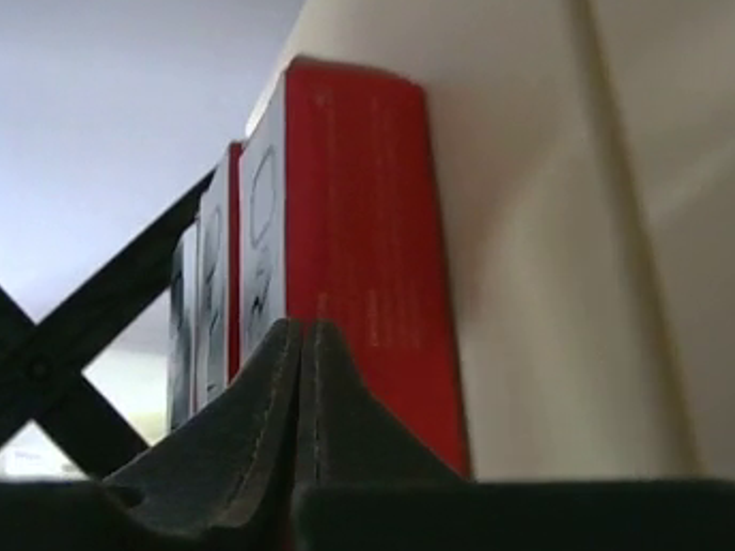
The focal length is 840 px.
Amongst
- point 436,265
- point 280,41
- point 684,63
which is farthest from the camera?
point 280,41

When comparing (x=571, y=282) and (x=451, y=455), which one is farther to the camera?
(x=451, y=455)

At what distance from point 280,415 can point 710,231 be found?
2.65 inches

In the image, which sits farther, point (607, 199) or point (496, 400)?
point (496, 400)

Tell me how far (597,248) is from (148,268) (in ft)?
0.794

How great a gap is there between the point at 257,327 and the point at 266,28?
222 millimetres

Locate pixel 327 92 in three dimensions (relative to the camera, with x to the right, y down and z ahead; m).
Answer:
(-0.010, -0.045, 0.203)

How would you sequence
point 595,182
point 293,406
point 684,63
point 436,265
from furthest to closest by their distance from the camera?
point 436,265
point 595,182
point 684,63
point 293,406

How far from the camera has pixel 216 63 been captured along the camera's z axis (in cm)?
39.9

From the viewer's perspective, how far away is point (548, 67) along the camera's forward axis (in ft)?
0.534

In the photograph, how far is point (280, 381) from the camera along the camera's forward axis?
11.2cm

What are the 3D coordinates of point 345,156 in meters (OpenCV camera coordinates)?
(-0.005, -0.028, 0.199)

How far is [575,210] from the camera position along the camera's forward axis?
5.97 inches

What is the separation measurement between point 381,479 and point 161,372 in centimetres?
54.6

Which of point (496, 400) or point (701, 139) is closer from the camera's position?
point (701, 139)

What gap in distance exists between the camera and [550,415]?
0.157m

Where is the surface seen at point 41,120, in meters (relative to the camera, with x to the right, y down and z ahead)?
(-0.170, -0.081, 0.427)

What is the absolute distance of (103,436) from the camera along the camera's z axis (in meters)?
0.330

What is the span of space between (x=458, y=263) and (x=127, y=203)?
0.365 metres

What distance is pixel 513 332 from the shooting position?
0.169m

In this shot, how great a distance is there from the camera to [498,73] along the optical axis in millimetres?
180

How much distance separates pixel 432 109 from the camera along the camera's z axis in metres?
0.211

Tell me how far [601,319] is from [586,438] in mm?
21
